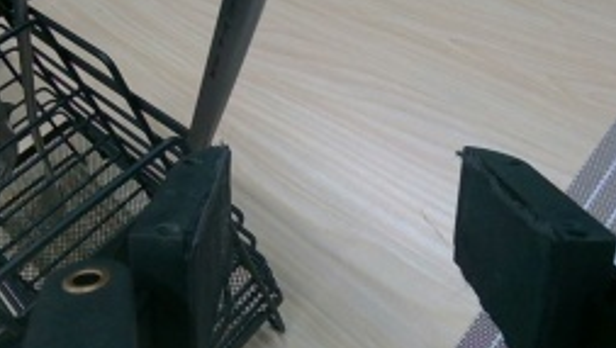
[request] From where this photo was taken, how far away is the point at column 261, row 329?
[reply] 26.3 cm
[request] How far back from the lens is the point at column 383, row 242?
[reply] 28.2 cm
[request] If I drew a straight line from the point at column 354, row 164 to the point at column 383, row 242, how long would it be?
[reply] 5.6 cm
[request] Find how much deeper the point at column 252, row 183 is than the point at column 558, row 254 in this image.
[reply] 25.0 cm
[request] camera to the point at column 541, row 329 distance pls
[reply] 7.4 cm
